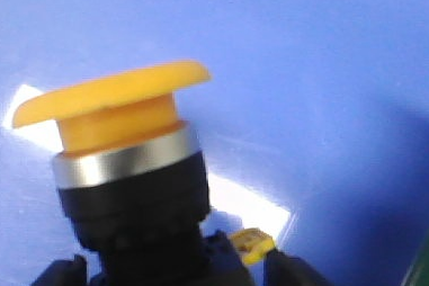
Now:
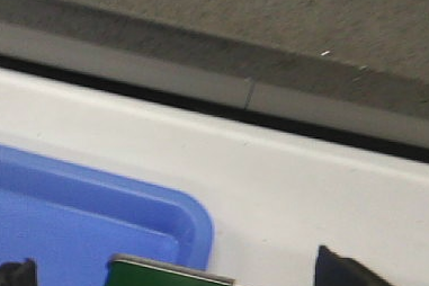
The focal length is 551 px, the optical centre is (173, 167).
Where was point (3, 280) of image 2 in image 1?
on the gripper
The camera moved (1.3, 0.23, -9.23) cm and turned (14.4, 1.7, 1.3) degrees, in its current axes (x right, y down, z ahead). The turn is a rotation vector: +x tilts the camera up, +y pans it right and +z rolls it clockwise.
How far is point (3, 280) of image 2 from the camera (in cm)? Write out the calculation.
In image 1: it moves with the camera, so can't triangulate
Depth by eye ~ 9.2 cm
